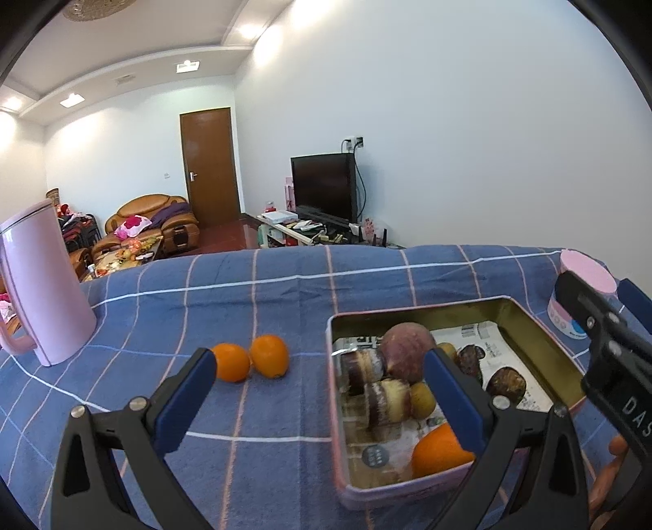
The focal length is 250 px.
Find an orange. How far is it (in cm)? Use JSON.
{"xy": [270, 356], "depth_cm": 20.0}
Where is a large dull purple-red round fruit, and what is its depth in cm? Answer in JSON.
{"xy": [406, 343], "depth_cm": 17.3}
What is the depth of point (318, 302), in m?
0.268
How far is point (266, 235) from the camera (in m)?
2.338
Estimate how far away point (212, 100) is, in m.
3.117
